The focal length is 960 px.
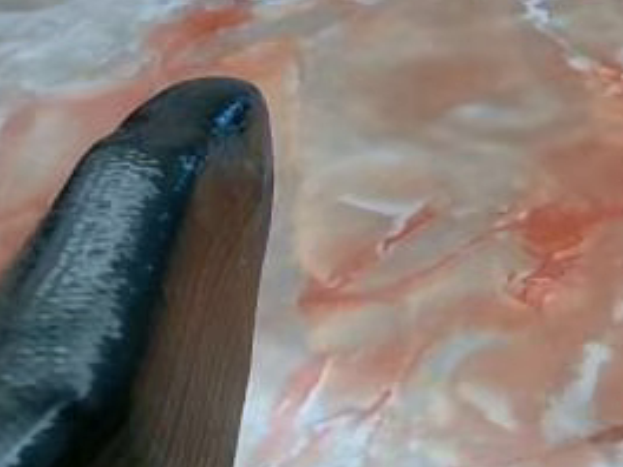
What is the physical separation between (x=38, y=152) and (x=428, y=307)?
0.691 feet

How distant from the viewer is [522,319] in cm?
29.2

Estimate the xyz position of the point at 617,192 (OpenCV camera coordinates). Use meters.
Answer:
(0.109, -0.015, 0.337)

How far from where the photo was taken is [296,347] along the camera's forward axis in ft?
0.980

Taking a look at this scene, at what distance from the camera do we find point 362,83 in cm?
44.1

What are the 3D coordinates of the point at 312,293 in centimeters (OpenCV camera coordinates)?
(0.0, 1.9, 31.9)

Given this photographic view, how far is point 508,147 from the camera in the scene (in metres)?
0.375

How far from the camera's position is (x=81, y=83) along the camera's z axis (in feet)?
1.603

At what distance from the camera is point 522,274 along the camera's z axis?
30.8cm

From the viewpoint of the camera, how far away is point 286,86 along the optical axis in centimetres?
45.0

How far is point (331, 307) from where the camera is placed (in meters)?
0.312

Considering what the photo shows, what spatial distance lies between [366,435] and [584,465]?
0.192 feet

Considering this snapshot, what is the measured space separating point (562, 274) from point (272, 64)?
0.218 m

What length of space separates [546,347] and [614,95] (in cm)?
15.9

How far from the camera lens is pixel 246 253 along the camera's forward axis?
9.3 centimetres

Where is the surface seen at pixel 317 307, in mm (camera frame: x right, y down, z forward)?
(2, 23, 313)

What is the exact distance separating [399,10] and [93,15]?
0.182 meters

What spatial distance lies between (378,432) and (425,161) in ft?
0.462
